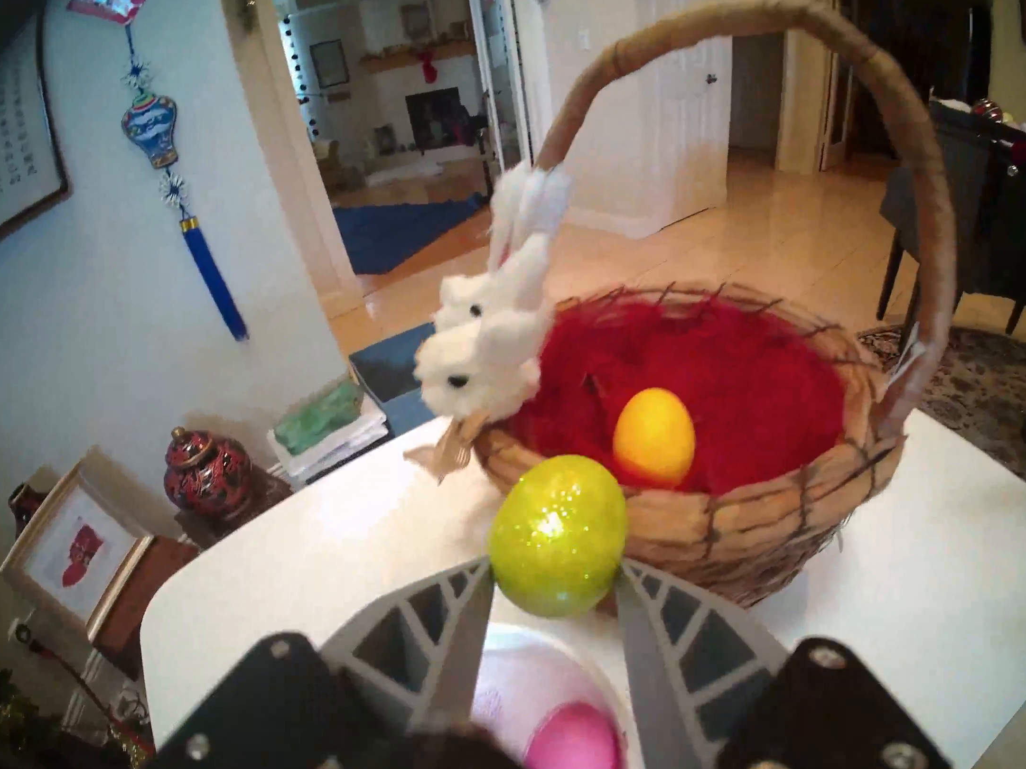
the glittery yellow-green egg at pixel x=557, y=537 physical width (cm) = 3.5
the glittery yellow-green egg at pixel x=557, y=537 distance to camera (cm) = 11.5
